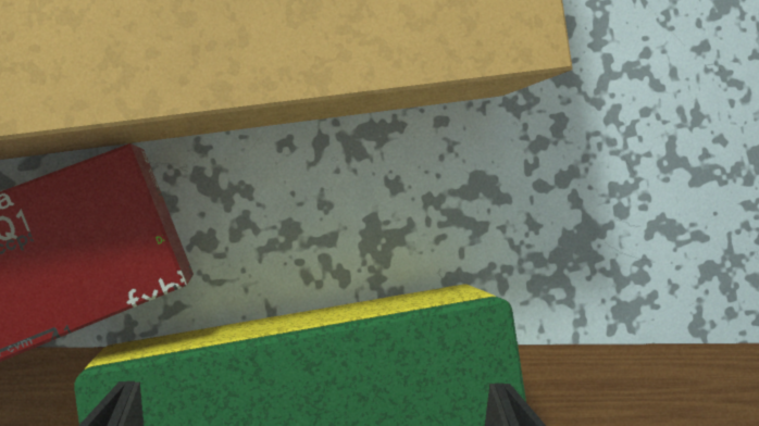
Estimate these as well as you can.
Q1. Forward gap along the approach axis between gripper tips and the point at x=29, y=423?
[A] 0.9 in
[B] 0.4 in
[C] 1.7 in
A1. C

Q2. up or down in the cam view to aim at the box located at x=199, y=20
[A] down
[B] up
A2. B

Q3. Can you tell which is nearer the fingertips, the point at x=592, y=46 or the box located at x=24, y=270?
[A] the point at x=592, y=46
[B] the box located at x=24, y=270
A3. B

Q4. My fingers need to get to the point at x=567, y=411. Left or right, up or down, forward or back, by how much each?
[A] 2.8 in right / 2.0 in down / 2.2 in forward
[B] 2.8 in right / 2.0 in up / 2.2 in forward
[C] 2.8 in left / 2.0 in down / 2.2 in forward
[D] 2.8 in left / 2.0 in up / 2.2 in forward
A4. A

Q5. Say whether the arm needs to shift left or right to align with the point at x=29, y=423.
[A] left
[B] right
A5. A

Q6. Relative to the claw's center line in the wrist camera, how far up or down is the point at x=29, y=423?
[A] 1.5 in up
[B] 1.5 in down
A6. B

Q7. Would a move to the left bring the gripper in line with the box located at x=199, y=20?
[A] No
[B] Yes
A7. B

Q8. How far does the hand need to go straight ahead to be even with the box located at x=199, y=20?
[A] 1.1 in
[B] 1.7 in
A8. B

